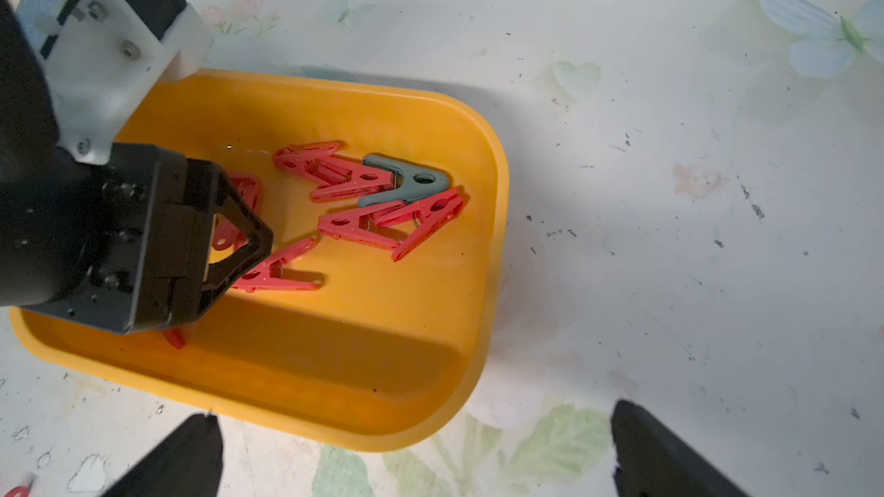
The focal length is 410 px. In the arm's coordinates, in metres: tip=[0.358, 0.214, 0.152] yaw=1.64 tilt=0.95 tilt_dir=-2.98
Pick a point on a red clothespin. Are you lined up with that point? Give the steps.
Red clothespin: at (264, 277)
Going straight down, the gripper lands at: (430, 424)
Error right in the image ≈ -0.105 m
Error up in the image ≈ 0.073 m
Image right, in the arm's axes = (cos(yaw), sin(yaw)) = (cos(1.64), sin(1.64)) = (-0.069, 0.998)
Image up, in the arm's axes = (-sin(yaw), cos(yaw)) = (-0.998, -0.069)
Move = error right * image right + error up * image up = -0.105 * (-0.069, 0.998) + 0.073 * (-0.998, -0.069) = (-0.066, -0.110) m
Goal = tip + move = (0.358, 0.214) + (-0.066, -0.110) = (0.292, 0.104) m
Length of the move = sqrt((-0.066)^2 + (-0.110)^2) = 0.128 m
Lined up (within 0.02 m)? 0.128 >= 0.02, so no
